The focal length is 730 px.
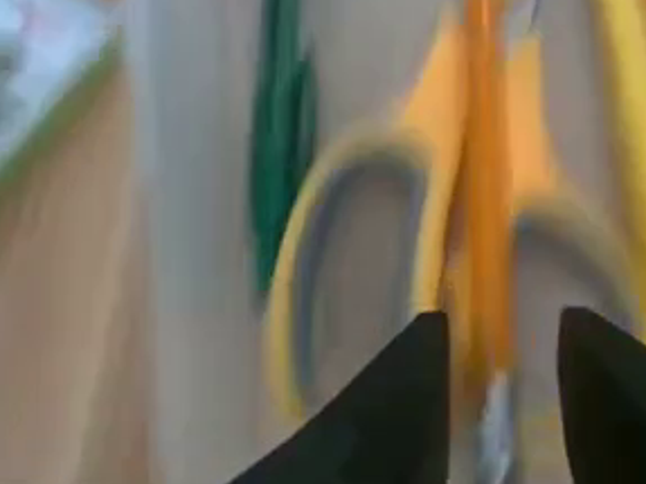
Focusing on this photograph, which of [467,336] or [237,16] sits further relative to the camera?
[237,16]

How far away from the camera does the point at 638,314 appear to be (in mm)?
140

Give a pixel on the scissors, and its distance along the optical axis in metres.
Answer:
[381, 214], 0.159 metres

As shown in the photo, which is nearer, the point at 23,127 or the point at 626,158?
the point at 626,158

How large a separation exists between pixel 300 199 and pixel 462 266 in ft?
0.120

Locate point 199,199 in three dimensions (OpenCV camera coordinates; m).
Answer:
(-0.028, -0.010, 0.177)

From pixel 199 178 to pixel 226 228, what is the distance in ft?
0.049

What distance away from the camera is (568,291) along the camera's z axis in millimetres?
147

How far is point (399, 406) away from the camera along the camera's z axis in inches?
2.84

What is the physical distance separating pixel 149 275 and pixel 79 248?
0.019 m

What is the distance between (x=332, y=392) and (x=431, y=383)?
7.5 cm

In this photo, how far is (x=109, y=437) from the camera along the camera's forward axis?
0.164 metres

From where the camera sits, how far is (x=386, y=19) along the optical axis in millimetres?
181

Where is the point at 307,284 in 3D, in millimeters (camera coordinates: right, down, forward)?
(-3, 9, 152)

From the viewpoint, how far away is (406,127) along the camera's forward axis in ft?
0.511

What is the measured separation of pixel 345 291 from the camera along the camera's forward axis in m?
0.155

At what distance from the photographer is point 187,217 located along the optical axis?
0.579 feet

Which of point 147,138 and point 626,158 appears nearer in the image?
point 626,158
